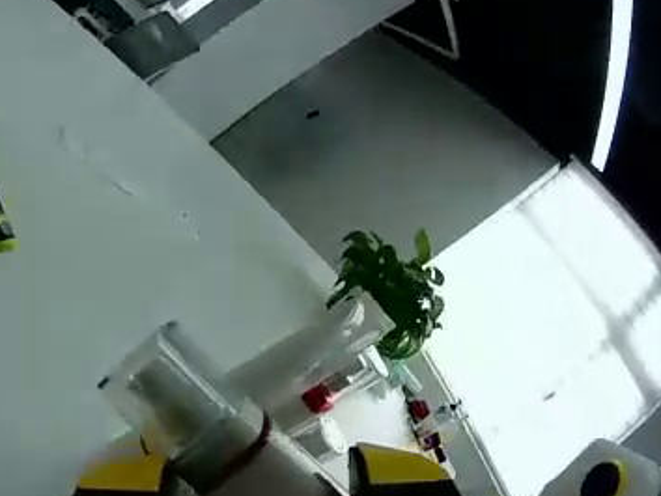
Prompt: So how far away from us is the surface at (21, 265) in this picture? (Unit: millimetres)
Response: Approximately 215 mm.

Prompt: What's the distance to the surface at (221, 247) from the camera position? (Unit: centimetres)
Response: 64.5 cm or so.

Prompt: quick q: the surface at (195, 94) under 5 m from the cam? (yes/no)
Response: yes

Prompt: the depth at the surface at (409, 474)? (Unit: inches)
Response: The camera is 3.3 in from the surface at (409, 474).

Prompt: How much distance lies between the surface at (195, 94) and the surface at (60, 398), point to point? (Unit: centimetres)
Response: ~284.9 cm

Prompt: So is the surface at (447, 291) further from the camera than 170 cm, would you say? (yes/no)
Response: yes

